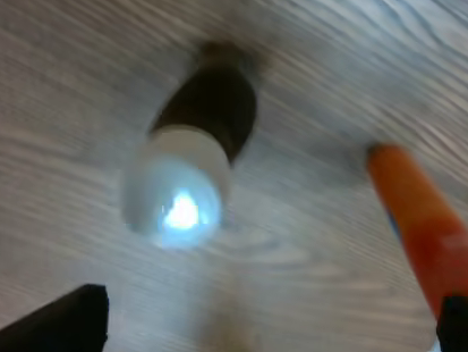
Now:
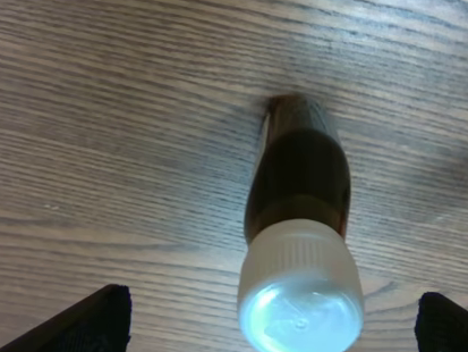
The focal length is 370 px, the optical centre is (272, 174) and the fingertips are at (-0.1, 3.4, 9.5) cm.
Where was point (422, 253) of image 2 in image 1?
[306, 219]
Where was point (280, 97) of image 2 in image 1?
[215, 43]
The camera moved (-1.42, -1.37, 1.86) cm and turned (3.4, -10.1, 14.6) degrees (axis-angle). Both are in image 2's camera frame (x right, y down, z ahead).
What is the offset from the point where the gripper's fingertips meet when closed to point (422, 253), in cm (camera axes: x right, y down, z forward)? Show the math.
Same point in image 1: (306, 219)
Lens distortion: small
Without the rotation = (306, 219) rotated by (-3.4, 10.1, -14.6) degrees = (387, 224)
Shift in x = 387 - 422 = -35 px
Pixels from centre = 387 - 272 = 115 px
Depth = (focal length × move right - pixels from centre × move ahead) / shift = (370 × (-1.42) - 115 × 1.86) / (-35) = (-525.4 - 213.9) / (-35) = -739.3 / (-35) = 21.1 cm
Right of the camera = (x - centre x) × depth / focal length = (422 - 272) × 21.1 / 370 = 8.6 cm
Down from the camera = (y - centre y) × depth / focal length = (253 - 174) × 21.1 / 370 = 4.5 cm
From the fingertips = (right, down, depth) - fingertips = (8.6, 4.5, 21.1) - (-0.1, 3.4, 9.5) = (8.7, 1.1, 11.6) cm
Between the fingers? no
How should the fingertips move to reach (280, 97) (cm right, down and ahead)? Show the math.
Same point in image 1: (215, 43)
Lens distortion: small
Without the rotation = (215, 43) rotated by (-3.4, 10.1, -14.6) degrees = (253, 79)
Shift in x = 253 - 280 = -27 px
Pixels from centre = 253 - 272 = -19 px
Depth = (focal length × move right - pixels from centre × move ahead) / shift = (370 × (-1.42) - (-19) × 1.86) / (-27) = (-525.4 - (-35.34)) / (-27) = -490.06 / (-27) = 18.2 cm
Right of the camera = (x - centre x) × depth / focal length = (280 - 272) × 18.2 / 370 = 0.4 cm
Down from the camera = (y - centre y) × depth / focal length = (97 - 174) × 18.2 / 370 = -3.8 cm
From the fingertips = (right, down, depth) - fingertips = (0.4, -3.8, 18.2) - (-0.1, 3.4, 9.5) = (0.5, -7.2, 8.7) cm
Between the fingers? no
